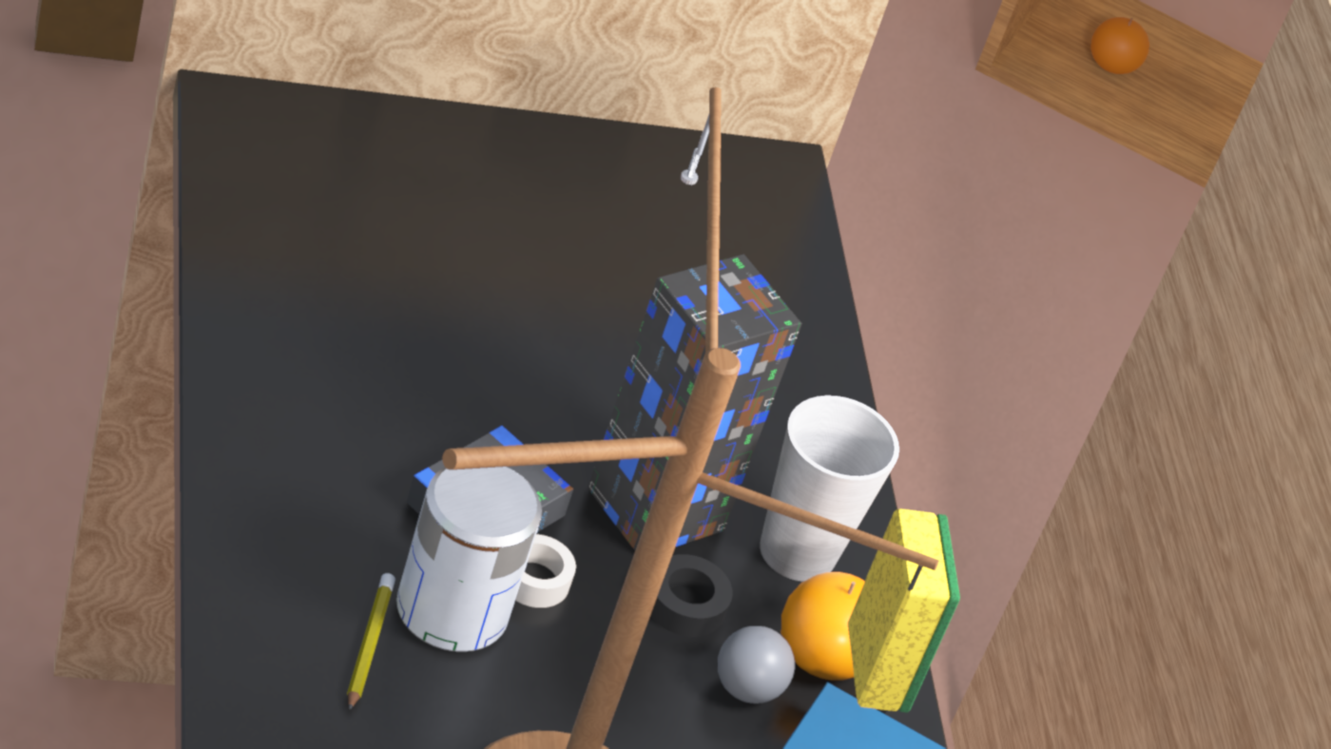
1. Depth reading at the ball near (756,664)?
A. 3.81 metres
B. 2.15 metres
B
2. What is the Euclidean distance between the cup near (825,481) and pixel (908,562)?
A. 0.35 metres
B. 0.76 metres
A
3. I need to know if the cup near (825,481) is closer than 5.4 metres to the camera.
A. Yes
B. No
A
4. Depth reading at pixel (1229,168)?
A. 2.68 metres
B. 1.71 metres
A
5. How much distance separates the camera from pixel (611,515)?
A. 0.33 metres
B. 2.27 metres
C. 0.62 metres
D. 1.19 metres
B
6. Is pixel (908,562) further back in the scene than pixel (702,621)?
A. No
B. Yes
A
